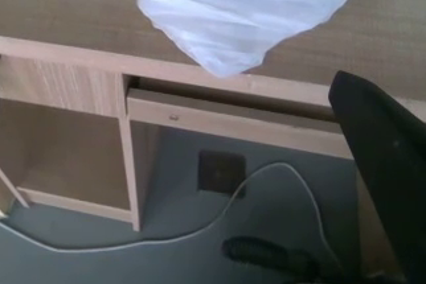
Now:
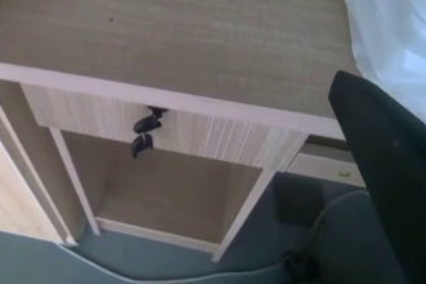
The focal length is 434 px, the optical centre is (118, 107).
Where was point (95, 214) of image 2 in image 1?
[16, 184]
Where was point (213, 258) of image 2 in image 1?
[133, 227]
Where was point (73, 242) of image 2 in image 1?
[1, 214]
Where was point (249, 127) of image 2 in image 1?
[73, 71]
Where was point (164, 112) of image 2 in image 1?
out of view
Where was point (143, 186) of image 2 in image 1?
[65, 159]
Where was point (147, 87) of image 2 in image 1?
out of view
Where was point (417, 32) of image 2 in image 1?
out of view
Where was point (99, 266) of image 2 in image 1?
[26, 236]
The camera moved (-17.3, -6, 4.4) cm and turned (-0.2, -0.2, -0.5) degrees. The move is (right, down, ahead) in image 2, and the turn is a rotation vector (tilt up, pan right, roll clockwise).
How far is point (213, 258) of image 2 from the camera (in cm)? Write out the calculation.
Match in image 1: (133, 227)
Lens distortion: small
Corrected for the turn = (133, 227) rotated by (0.2, 0.2, 0.5) degrees = (133, 226)
Parallax in x = 133 - 213 = -80 px
Pixels from centre = 133 - 118 = 15 px
Depth = (focal length * move right - pixels from centre * move ahead) / parallax = (434 * (-17.3) - 15 * 4.4) / (-80) = (-7508.2 - 66) / (-80) = -7574.2 / (-80) = 94.7 cm
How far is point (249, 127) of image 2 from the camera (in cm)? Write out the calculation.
Match in image 1: (73, 71)
Lens distortion: small
Corrected for the turn = (73, 71) rotated by (0.2, 0.2, 0.5) degrees = (75, 69)
Parallax in x = 75 - 249 = -174 px
Pixels from centre = 75 - 118 = -43 px
Depth = (focal length * move right - pixels from centre * move ahead) / parallax = (434 * (-17.3) - (-43) * 4.4) / (-174) = (-7508.2 - (-189.2)) / (-174) = -7319 / (-174) = 42.1 cm
